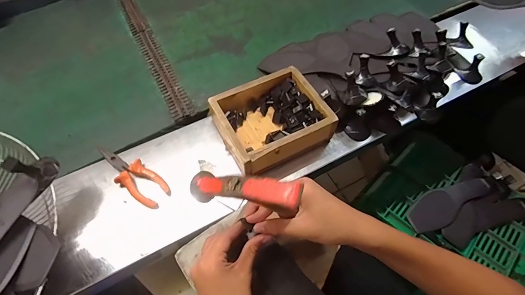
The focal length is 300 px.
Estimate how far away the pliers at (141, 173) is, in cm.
50.6
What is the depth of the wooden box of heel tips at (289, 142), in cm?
54.0
